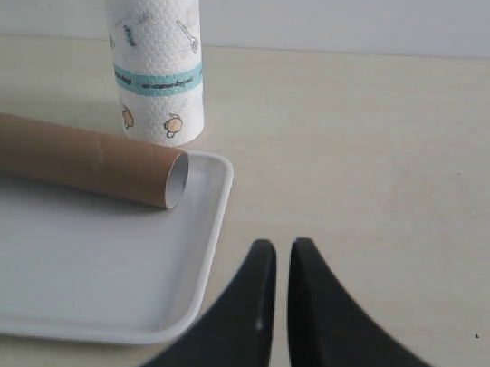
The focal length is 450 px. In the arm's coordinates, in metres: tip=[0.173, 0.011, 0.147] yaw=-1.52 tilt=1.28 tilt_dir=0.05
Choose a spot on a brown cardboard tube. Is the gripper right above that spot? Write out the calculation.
Brown cardboard tube: at (86, 160)
Where the gripper would land: below the image
Offset right in the image ≈ -0.156 m
Offset up in the image ≈ 0.204 m
Image right, in the arm's axes = (cos(yaw), sin(yaw)) = (cos(-1.52), sin(-1.52)) = (0.051, -0.999)
Image up, in the arm's axes = (-sin(yaw), cos(yaw)) = (0.999, 0.051)
Move = offset right × image right + offset up × image up = -0.156 × (0.051, -0.999) + 0.204 × (0.999, 0.051) = (0.196, 0.166) m
Goal = tip + move = (0.173, 0.011) + (0.196, 0.166) = (0.369, 0.177) m
Distance to move = √(0.196² + 0.166²) = 0.257 m
Lined up (within 0.02 m)? 0.257 ≥ 0.02, so no
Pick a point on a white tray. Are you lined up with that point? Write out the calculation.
White tray: at (100, 269)
Where the gripper would land: below the image
Offset right in the image ≈ -0.129 m
Offset up in the image ≈ 0.130 m
Image right, in the arm's axes = (cos(yaw), sin(yaw)) = (cos(-1.52), sin(-1.52)) = (0.051, -0.999)
Image up, in the arm's axes = (-sin(yaw), cos(yaw)) = (0.999, 0.051)
Move = offset right × image right + offset up × image up = -0.129 × (0.051, -0.999) + 0.130 × (0.999, 0.051) = (0.123, 0.136) m
Goal = tip + move = (0.173, 0.011) + (0.123, 0.136) = (0.296, 0.147) m
Distance to move = √(0.123² + 0.136²) = 0.183 m
Lined up (within 0.02 m)? 0.183 ≥ 0.02, so no
